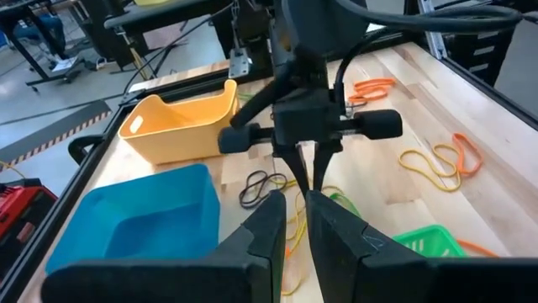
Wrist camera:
What's the remaining forward stroke to the blue basket at (146, 218)? [m]
Answer:
0.254
What's the remaining forward stroke to the green basket at (430, 240)? [m]
Answer:
0.107
What's the remaining forward stroke to the yellow basket at (171, 130)? [m]
Answer:
0.318
To get my fingers lined up with the blue basket at (146, 218), which way and how far do I move sideways? [m] Positive means right.
Answer:
-0.199
If the gripper were to line up with the green basket at (430, 240), would it shift left or right?
Answer:
right
Sideways distance, fingertips to the yellow basket at (171, 130)? [m] Count right as positive.
Answer:
-0.169
